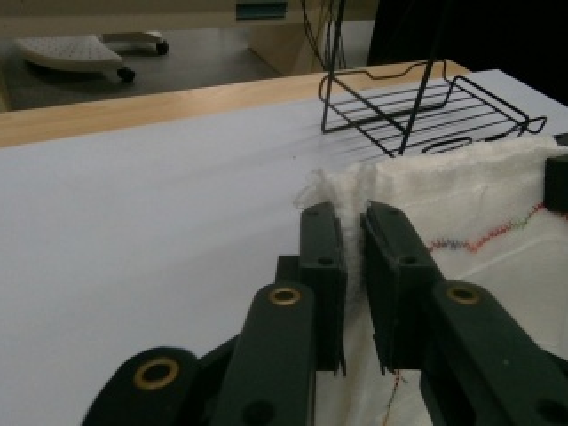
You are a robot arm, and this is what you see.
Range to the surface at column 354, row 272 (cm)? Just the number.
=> 9.8
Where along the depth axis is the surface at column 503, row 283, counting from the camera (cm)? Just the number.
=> 14.7
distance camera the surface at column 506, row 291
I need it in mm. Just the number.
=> 149
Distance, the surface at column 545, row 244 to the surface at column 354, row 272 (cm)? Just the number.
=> 10.0
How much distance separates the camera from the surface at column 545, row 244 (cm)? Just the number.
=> 14.7
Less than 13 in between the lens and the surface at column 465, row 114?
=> No
